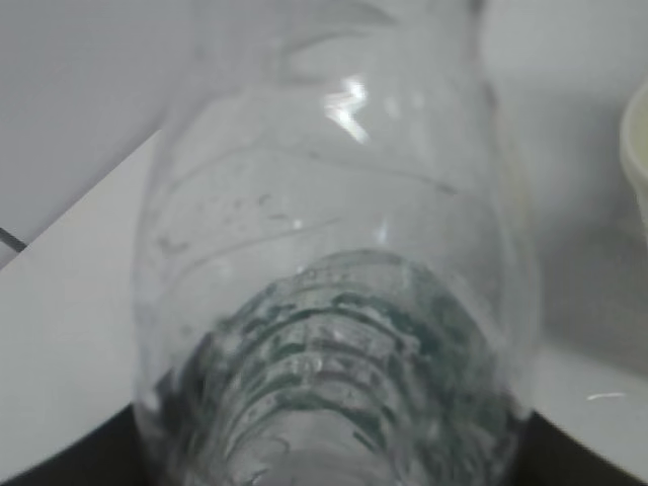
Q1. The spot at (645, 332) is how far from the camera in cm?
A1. Close to 20.3 cm.

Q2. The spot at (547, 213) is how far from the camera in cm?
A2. Close to 25.1 cm.

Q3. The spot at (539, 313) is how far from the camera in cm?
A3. Close to 22.3 cm.

